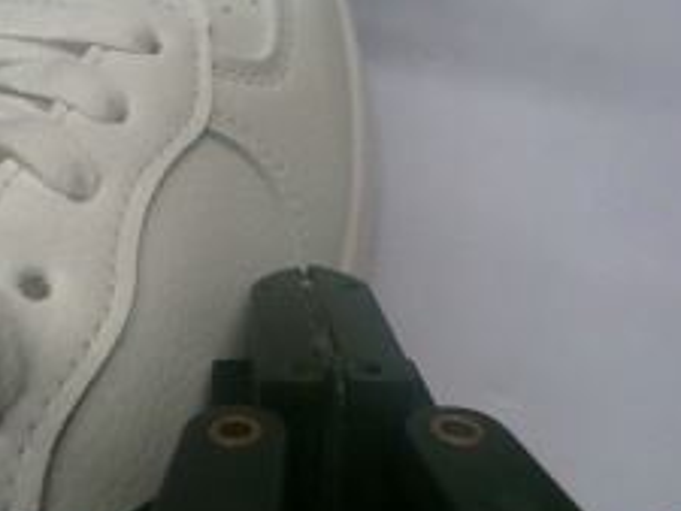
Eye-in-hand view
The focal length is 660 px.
Q1. How much farther away does the spot at (419, 74) sit than the spot at (104, 297)? No need to be exact.
A1. The depth gap between the spot at (104, 297) and the farther spot at (419, 74) is 93 mm.

Q2. In three-dimensional space, how far apart are the white shoe near (107, 225) and the spot at (446, 210)? No need to be exact.
A2. Measured point to point, the white shoe near (107, 225) and the spot at (446, 210) are 96 mm apart.

Q3. How far would I have to move to get from the spot at (522, 421) to the spot at (621, 318) in a straight line? No need to be exact.
A3. The spot at (621, 318) lies at a distance from the spot at (522, 421) of about 33 mm.

Q4. If I drew a straight line from the spot at (104, 297) to the spot at (331, 294), how long would it be? No need to be exact.
A4. distance from the spot at (104, 297) to the spot at (331, 294) is roughly 35 mm

Q5. Can you see whether the spot at (621, 318) or the white shoe near (107, 225) is farther from the camera?
A5. Ranking the spot at (621, 318) and the white shoe near (107, 225) by depth, the farther comes out as the spot at (621, 318).

Q6. distance camera the spot at (331, 294)
No need to be exact.
A6. The camera sees the spot at (331, 294) at a depth of 104 mm.

